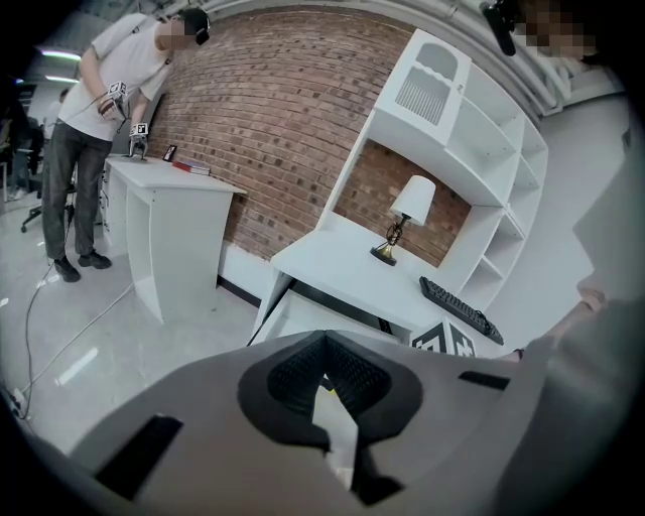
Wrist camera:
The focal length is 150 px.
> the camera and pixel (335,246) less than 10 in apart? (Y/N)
N
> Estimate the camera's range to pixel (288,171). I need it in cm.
79.5
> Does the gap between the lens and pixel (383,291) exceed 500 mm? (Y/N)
N
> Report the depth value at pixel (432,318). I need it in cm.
29.7
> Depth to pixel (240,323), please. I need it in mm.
928
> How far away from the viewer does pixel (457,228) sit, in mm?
752
